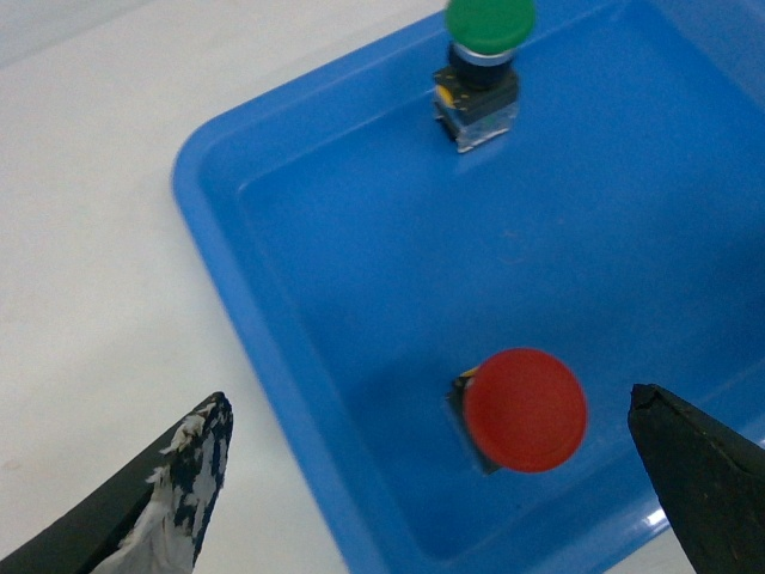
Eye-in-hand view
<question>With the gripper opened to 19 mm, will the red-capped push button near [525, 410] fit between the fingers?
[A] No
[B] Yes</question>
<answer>A</answer>
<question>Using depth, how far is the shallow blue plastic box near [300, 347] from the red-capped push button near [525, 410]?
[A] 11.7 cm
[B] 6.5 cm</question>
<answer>A</answer>
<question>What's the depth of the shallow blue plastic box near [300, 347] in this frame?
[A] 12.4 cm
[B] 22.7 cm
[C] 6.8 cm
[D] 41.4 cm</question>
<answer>B</answer>
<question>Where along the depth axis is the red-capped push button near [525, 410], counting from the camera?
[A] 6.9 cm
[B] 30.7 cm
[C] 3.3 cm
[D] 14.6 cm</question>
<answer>D</answer>
